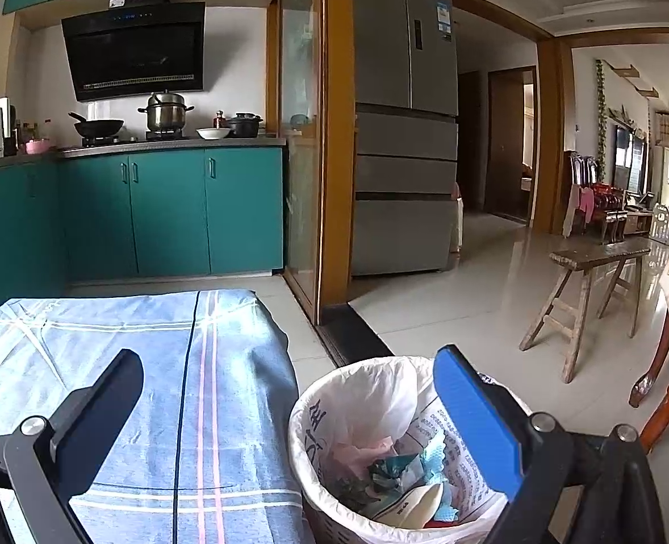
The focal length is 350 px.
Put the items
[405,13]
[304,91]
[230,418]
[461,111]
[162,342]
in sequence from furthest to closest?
[461,111]
[405,13]
[304,91]
[162,342]
[230,418]

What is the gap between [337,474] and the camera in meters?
0.387

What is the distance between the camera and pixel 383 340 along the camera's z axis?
1.409 m

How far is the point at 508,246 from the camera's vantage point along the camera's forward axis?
2.911m

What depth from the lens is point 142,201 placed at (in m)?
1.619

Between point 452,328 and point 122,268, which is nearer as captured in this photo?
point 452,328

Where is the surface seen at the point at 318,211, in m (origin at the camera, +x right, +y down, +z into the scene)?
(-0.059, -0.231, 1.332)

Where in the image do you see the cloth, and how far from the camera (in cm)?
(159,451), 25.8 cm

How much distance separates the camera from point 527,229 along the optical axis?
368.4 centimetres

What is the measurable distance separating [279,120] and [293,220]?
0.686m

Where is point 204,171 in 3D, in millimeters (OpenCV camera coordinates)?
(-674, -527, 1692)

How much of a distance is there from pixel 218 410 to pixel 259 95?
2.253m

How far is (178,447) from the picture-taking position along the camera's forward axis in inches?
10.55

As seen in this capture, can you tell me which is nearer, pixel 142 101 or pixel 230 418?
pixel 230 418

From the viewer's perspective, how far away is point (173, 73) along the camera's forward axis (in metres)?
1.767

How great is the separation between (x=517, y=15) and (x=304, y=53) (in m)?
3.089

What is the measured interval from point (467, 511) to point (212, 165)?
1.797 meters

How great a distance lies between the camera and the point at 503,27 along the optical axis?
9.582 feet
